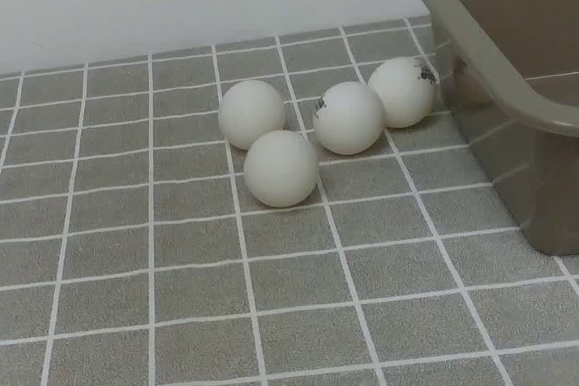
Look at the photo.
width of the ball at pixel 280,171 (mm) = 38
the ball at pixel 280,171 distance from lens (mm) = 378
